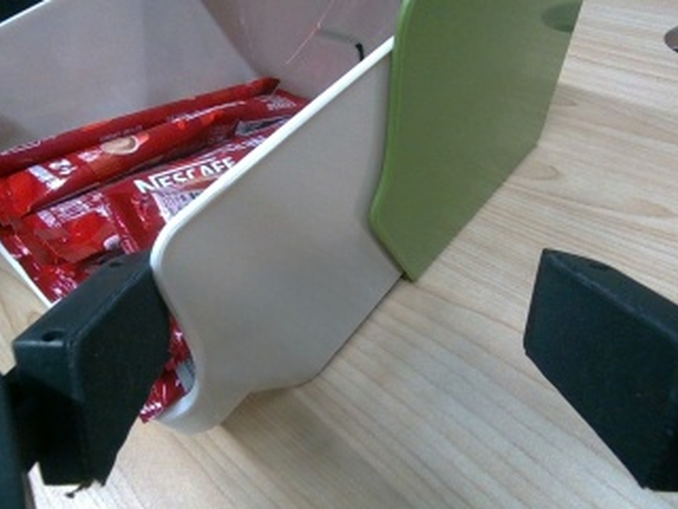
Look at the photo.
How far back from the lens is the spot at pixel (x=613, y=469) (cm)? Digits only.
15.6
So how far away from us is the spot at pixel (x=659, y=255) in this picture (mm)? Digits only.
208
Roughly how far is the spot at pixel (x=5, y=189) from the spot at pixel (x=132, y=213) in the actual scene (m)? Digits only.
0.048
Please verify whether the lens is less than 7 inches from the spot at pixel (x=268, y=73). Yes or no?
No.
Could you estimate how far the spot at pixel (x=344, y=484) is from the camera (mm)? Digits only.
157
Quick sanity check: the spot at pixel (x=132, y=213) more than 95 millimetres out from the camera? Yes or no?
Yes.
